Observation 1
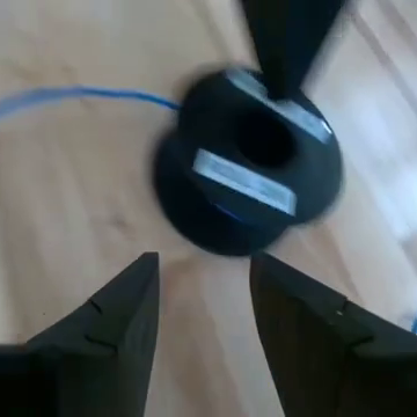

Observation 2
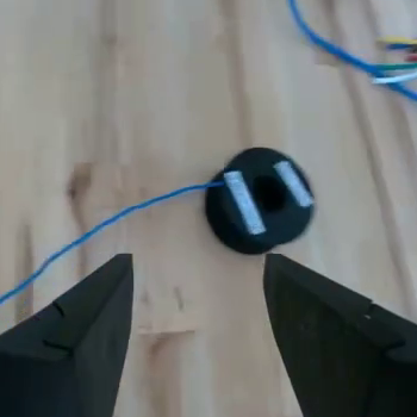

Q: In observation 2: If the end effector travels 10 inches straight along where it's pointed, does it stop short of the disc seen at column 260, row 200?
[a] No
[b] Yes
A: a
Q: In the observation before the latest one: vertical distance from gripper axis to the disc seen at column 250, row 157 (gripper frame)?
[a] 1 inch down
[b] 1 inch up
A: b
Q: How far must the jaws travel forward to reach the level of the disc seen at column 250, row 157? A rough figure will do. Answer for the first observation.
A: 1 inch
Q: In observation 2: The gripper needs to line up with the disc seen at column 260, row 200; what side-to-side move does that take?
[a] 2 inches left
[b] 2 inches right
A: b
